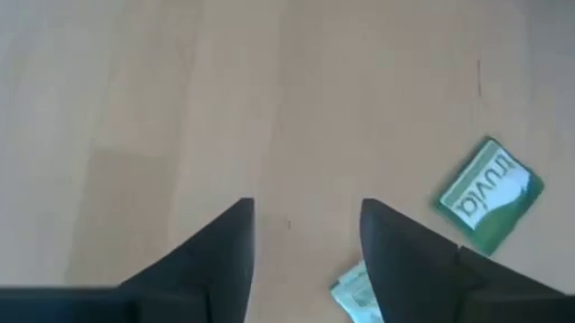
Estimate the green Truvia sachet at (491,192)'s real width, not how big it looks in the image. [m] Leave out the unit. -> 0.039
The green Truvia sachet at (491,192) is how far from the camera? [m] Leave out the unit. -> 0.191
